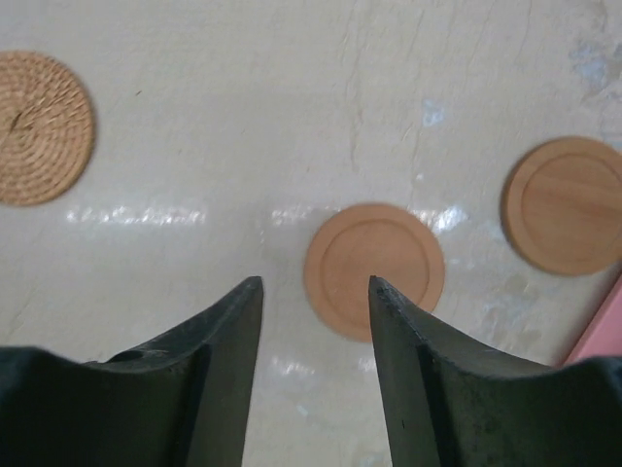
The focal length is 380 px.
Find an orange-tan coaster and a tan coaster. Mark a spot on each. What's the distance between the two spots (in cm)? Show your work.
Orange-tan coaster: at (562, 199), depth ≈ 24.5 cm
Tan coaster: at (46, 116), depth ≈ 24.4 cm
Difference in the image plane ≈ 33.8 cm
Depth difference = 24.5 − 24.4 = 0.1 cm
Total distance = √(difference in the image plane² + depth difference²) = √(33.8² + 0.1²) = 33.8 cm
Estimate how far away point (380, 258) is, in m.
0.247
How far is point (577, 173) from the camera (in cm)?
24.4
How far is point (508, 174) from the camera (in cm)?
25.0
